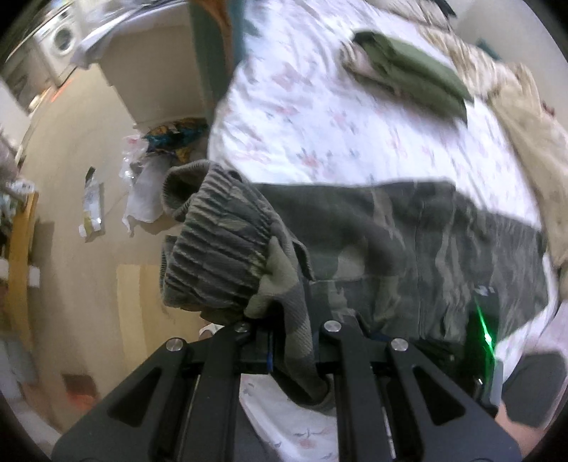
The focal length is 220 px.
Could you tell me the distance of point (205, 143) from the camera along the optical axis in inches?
25.99

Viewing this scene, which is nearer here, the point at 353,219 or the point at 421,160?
the point at 353,219

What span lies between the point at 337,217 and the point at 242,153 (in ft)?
0.508

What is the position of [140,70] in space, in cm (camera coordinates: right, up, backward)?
(-39.1, 43.0, -37.8)

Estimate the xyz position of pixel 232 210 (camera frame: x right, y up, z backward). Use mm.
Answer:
(-23, 8, -97)

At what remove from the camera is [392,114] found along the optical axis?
0.334 meters

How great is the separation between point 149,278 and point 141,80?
570 mm

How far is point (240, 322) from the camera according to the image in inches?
3.32

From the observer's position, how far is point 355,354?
0.062 meters

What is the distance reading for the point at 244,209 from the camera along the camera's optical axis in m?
0.098

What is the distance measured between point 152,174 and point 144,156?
83mm

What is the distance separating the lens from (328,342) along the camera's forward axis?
76mm

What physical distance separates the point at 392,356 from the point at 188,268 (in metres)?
0.088

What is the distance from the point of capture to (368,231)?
183mm

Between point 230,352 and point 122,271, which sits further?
point 122,271

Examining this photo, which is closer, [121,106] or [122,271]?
[122,271]

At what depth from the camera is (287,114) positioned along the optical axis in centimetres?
28.7
